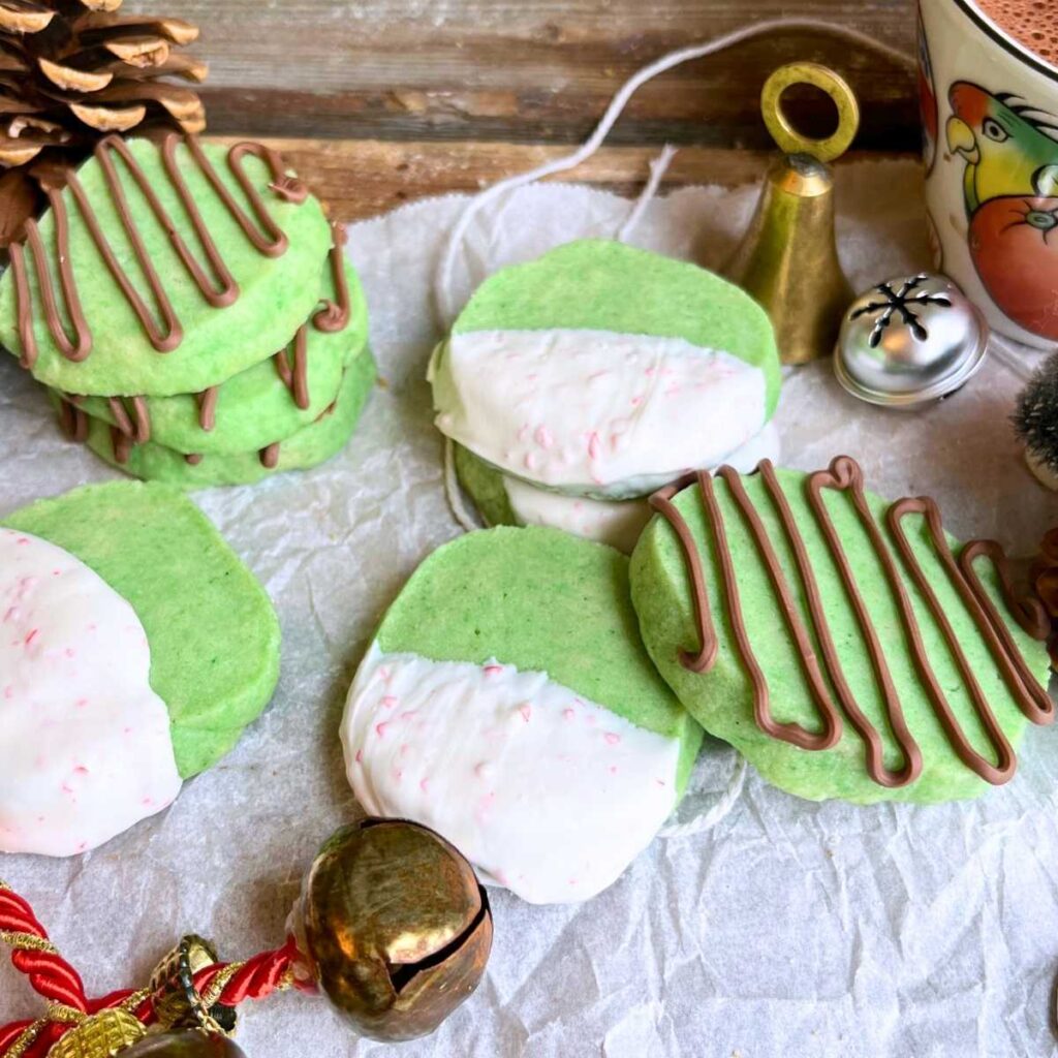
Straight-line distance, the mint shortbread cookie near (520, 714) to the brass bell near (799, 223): 116mm.
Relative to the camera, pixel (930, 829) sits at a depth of 293mm.
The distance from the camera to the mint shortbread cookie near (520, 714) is 284mm.
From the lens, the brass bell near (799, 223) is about 331mm away.
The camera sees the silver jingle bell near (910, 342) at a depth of 327mm.
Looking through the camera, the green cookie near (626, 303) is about 320mm away.
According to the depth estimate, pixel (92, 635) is 286mm from the camera.
